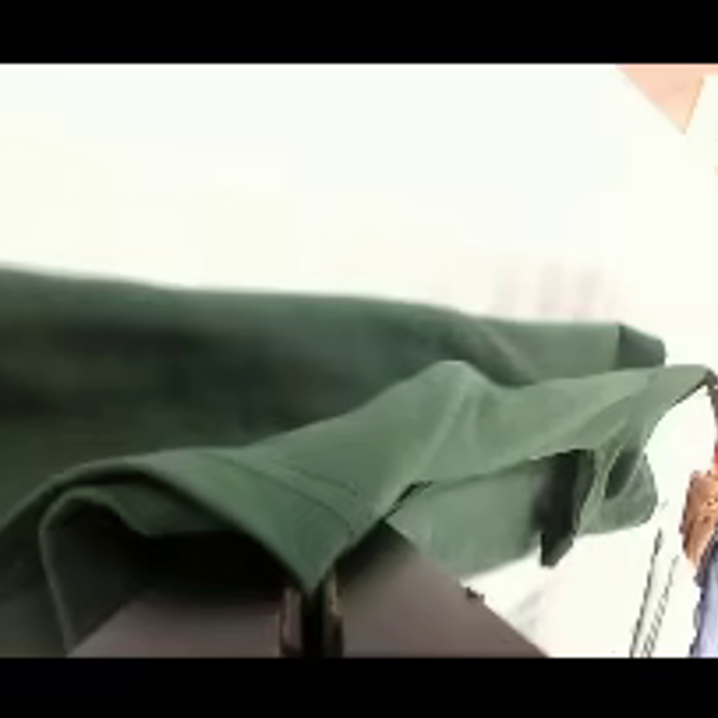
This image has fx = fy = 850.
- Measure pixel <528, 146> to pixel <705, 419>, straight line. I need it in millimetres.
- My estimate is 757 mm.
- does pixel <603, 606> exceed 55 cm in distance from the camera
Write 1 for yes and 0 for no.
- 1
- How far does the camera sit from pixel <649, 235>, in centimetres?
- Roughly 73.0 cm.
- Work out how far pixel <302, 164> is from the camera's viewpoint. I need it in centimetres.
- Pixel <302, 164> sits about 30.5 cm away.
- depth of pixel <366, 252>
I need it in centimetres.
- Depth: 35.0 cm.
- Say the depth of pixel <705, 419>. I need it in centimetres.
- Pixel <705, 419> sits about 111.8 cm away.
